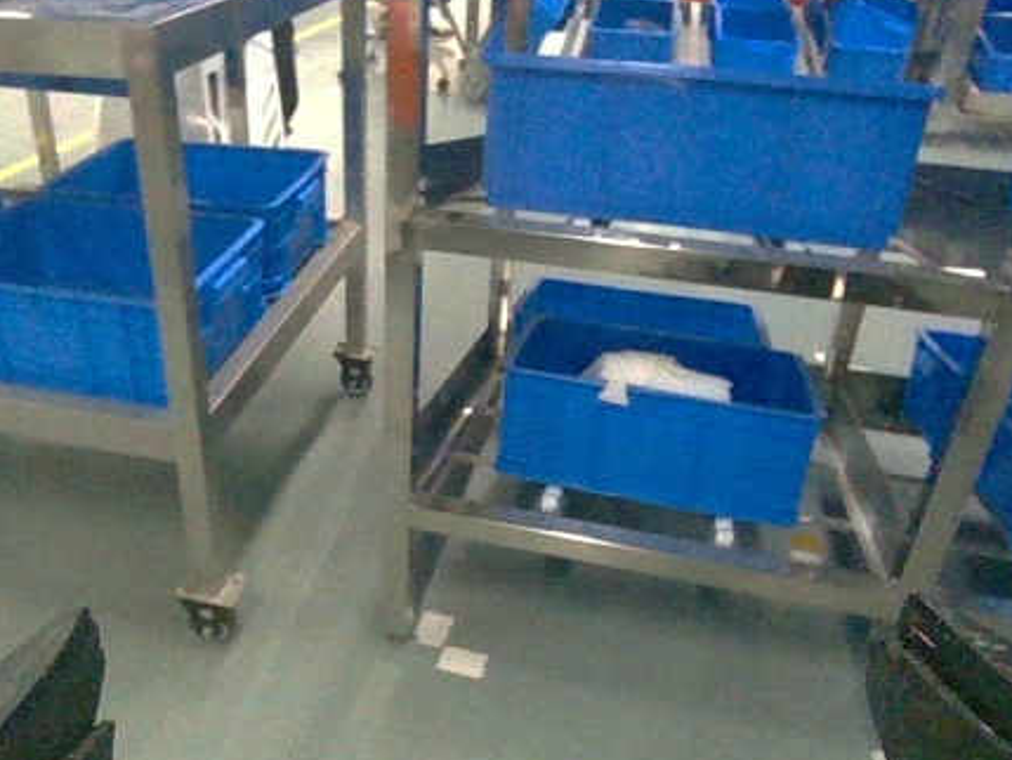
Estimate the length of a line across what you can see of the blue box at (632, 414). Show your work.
Real size ~ 40.6 cm
Opposite edges: (506, 393), (811, 444)
Size in the image = sqrt((811 - 506)**2 + (444 - 393)**2) = 309 px
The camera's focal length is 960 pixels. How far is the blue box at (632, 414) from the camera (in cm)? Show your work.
Depth = focal length * real size / size in the image = 960 * 40.6 / 309 = 126.1 cm
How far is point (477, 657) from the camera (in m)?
1.45
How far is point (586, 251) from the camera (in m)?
1.08
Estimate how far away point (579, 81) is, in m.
1.06
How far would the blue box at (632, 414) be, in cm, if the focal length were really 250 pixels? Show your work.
Depth = focal length * real size / size in the image = 250 * 40.6 / 309 = 32.8 cm
